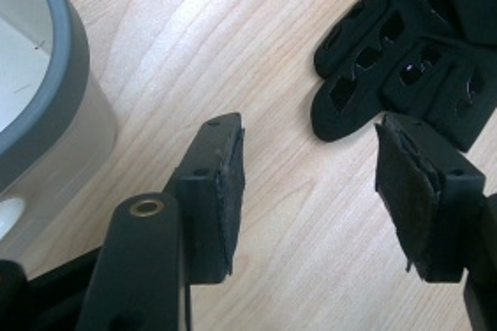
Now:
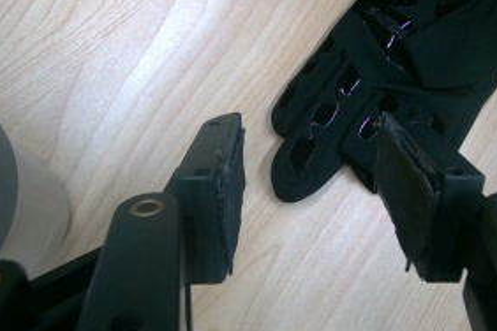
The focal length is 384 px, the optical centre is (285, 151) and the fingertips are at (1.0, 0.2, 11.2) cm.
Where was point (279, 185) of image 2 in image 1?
[318, 122]
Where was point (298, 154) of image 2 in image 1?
[340, 92]
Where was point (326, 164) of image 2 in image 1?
[366, 106]
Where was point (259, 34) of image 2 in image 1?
out of view
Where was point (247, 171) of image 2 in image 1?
[287, 109]
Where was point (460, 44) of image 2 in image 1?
out of view
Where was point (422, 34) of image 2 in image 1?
out of view
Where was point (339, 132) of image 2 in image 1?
[380, 76]
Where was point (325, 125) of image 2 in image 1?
[366, 69]
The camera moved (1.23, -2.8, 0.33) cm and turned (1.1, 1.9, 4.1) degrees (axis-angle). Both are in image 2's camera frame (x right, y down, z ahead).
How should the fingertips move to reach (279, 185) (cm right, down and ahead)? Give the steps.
In image 1: (318, 122)
Lens distortion: small
With the camera's turn undone = (318, 122) rotated by (-1.1, -1.9, -4.1) degrees = (303, 128)
Parallax in y = 128 - 185 = -57 px
Pixels from centre = 128 - 151 = -23 px
Depth = (focal length * move down - pixels from centre * move ahead) / parallax = (384 * (-2.8) - (-23) * 0.33) / (-57) = (-1075.2 - (-7.59)) / (-57) = -1067.61 / (-57) = 18.7 cm
Right of the camera = (x - centre x) * depth / focal length = (279 - 285) * 18.7 / 384 = -0.3 cm
Down from the camera = (y - centre y) * depth / focal length = (185 - 151) * 18.7 / 384 = 1.7 cm
From the fingertips = (right, down, depth) - fingertips = (-0.3, 1.7, 18.7) - (1.0, 0.2, 11.2) = (-1.3, 1.5, 7.5) cm
If I closed now, would that point be between the fingertips? no
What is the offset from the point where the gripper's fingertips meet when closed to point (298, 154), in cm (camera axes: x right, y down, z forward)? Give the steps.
In image 1: (340, 92)
Lens distortion: small
With the camera's turn undone = (340, 92) rotated by (-1.1, -1.9, -4.1) degrees = (323, 96)
Parallax in y = 96 - 154 = -58 px
Pixels from centre = 96 - 151 = -55 px
Depth = (focal length * move down - pixels from centre * move ahead) / parallax = (384 * (-2.8) - (-55) * 0.33) / (-58) = (-1075.2 - (-18.15)) / (-58) = -1057.05 / (-58) = 18.2 cm
Right of the camera = (x - centre x) * depth / focal length = (298 - 285) * 18.2 / 384 = 0.6 cm
Down from the camera = (y - centre y) * depth / focal length = (154 - 151) * 18.2 / 384 = 0.1 cm
From the fingertips = (right, down, depth) - fingertips = (0.6, 0.1, 18.2) - (1.0, 0.2, 11.2) = (-0.4, -0.1, 7.0) cm
If I closed now, would that point be between the fingertips? no
